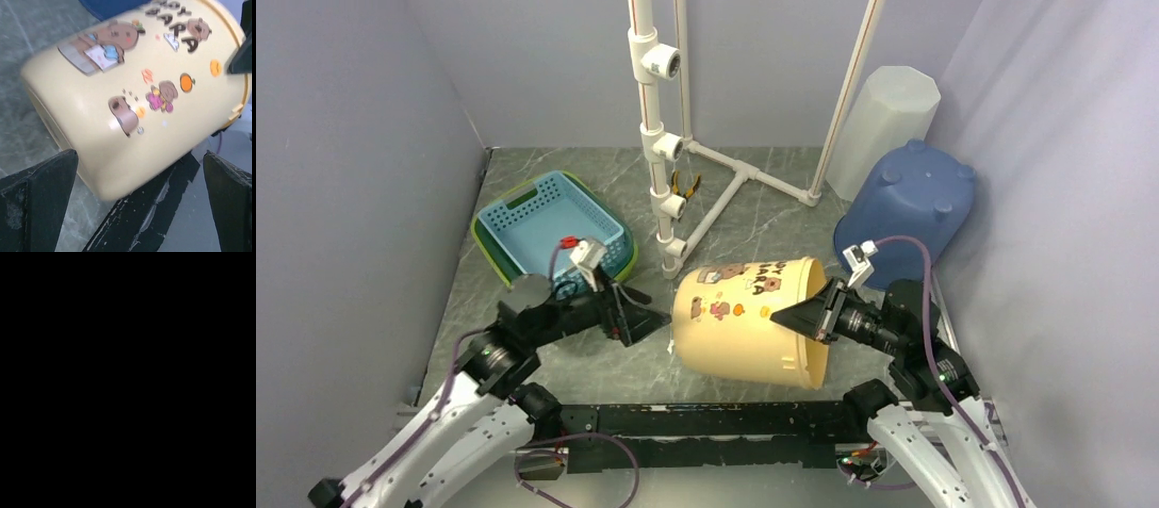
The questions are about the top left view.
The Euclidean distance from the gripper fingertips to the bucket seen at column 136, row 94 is 9.2 cm.
